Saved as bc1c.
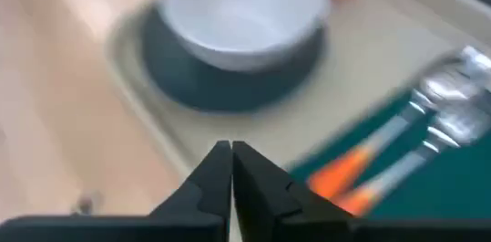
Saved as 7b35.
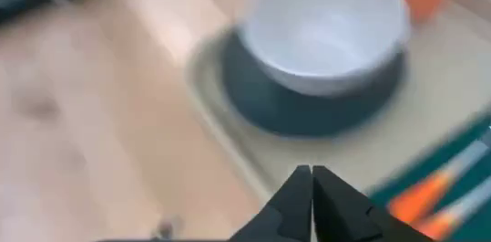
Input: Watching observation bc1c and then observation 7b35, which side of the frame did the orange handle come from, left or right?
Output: left
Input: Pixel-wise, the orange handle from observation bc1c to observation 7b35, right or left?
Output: right
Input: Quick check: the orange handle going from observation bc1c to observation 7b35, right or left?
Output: right
